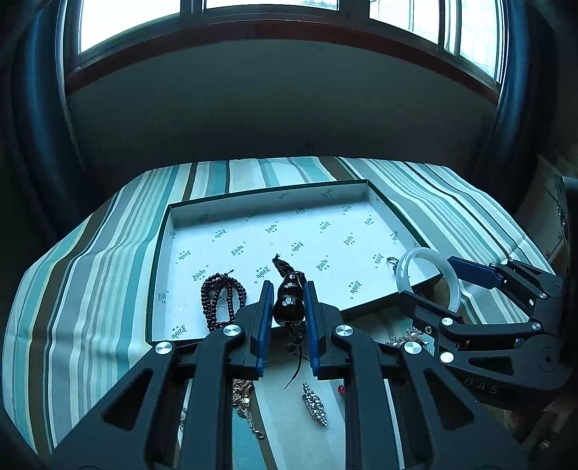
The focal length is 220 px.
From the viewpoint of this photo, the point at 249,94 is 60 cm away.
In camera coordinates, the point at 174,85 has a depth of 51 cm.
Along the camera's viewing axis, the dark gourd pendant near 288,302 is 11 cm out.
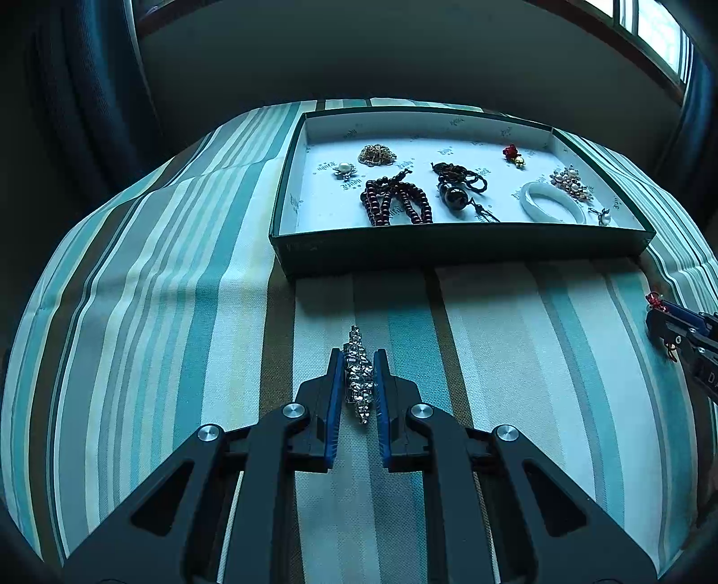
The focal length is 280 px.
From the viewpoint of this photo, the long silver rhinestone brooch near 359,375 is 12 cm away.
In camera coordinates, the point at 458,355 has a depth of 13 cm.
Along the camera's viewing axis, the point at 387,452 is 7 cm out.
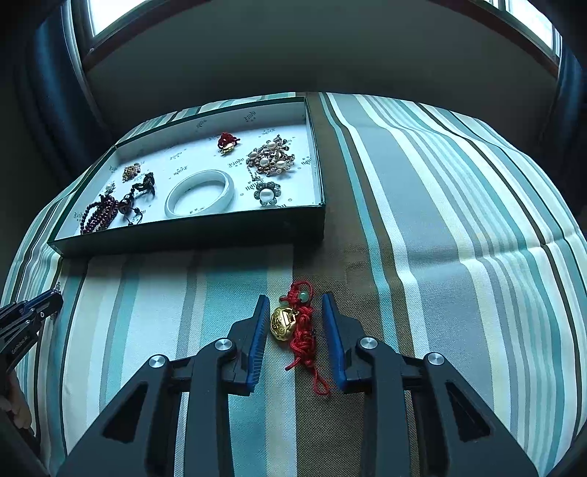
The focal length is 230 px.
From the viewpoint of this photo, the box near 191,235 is 15 cm away.
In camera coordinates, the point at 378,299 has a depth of 13 cm.
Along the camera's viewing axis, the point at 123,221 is 19 cm out.
